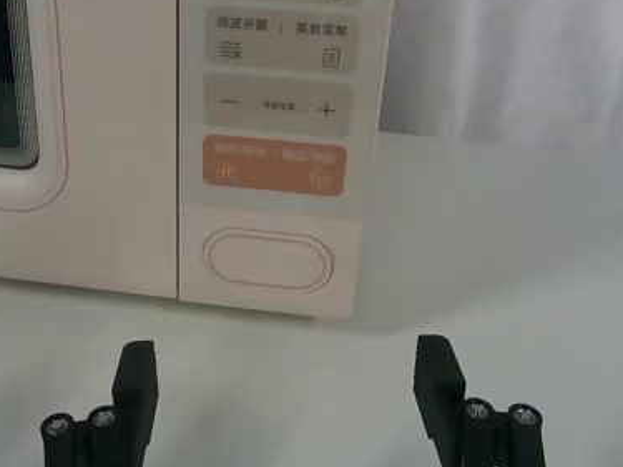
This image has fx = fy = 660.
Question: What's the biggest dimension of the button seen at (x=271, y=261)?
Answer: 2.2 in

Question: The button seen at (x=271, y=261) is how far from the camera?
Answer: 11.4 in

